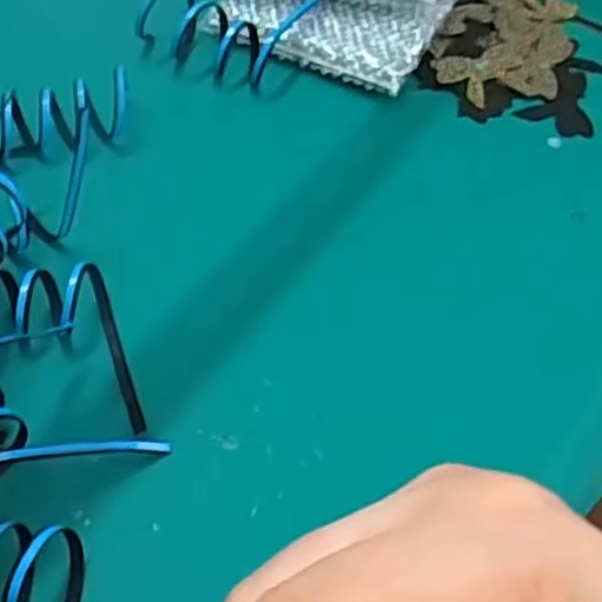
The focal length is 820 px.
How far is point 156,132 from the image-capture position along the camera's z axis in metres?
0.774

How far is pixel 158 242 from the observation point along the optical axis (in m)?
0.701

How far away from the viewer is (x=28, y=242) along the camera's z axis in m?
0.666

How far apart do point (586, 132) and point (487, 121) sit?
0.093 metres

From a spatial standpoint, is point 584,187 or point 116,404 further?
point 584,187

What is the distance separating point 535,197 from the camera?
75.5 cm

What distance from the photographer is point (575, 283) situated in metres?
0.702

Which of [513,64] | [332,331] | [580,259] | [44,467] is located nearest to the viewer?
[44,467]

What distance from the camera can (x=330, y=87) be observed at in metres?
0.816

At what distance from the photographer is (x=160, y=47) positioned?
0.819 meters

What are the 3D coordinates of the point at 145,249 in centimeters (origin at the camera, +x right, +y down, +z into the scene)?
(-13.2, -4.4, 69.5)

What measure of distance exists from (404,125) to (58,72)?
352mm

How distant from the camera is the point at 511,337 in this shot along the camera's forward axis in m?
0.658

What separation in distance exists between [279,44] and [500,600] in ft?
2.525

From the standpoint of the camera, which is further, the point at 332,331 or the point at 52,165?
the point at 52,165

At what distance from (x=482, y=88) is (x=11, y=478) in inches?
22.56

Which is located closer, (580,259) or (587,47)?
(580,259)

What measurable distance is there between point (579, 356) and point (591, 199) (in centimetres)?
17.5

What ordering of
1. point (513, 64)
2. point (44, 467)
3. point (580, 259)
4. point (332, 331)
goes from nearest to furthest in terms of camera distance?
point (44, 467)
point (332, 331)
point (580, 259)
point (513, 64)

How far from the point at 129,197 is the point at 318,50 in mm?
247

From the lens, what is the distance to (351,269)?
2.253 feet

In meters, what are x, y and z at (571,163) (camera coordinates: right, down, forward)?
(0.250, -0.127, 0.788)

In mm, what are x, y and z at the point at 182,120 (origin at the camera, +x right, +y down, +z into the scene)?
(-114, -171, 785)
